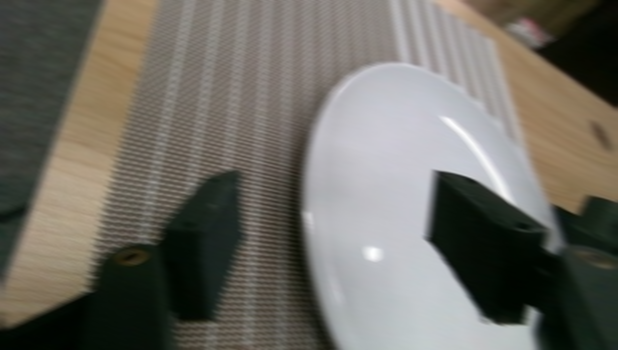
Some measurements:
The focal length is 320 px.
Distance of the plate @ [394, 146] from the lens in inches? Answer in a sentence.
By my estimate, the plate @ [394, 146] is 7.0 inches from the camera.
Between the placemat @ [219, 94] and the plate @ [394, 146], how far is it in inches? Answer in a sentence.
The real-world distance between the plate @ [394, 146] and the placemat @ [219, 94] is approximately 3.9 inches.
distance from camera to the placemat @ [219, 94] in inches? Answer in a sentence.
From the lens, the placemat @ [219, 94] is about 5.4 inches away.
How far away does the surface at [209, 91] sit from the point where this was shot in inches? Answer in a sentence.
The camera is separated from the surface at [209, 91] by 5.3 inches.
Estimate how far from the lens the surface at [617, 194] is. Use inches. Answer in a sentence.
The distance between the lens and the surface at [617, 194] is 14.5 inches.
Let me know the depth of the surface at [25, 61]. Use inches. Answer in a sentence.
By my estimate, the surface at [25, 61] is 26.5 inches from the camera.
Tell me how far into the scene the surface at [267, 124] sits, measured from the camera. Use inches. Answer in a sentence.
Looking through the camera, the surface at [267, 124] is about 5.7 inches away.
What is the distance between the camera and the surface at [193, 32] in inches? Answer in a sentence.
By my estimate, the surface at [193, 32] is 5.5 inches from the camera.
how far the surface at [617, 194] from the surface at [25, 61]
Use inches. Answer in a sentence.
Going straight from the surface at [617, 194] to the surface at [25, 61] covers 41.3 inches.
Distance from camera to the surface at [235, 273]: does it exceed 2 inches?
Yes
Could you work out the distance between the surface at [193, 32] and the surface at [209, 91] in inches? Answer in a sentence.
A string stretched from the surface at [193, 32] to the surface at [209, 91] would measure 1.2 inches.
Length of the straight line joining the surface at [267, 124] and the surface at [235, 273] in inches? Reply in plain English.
Straight-line distance, the surface at [267, 124] to the surface at [235, 273]: 2.6 inches.
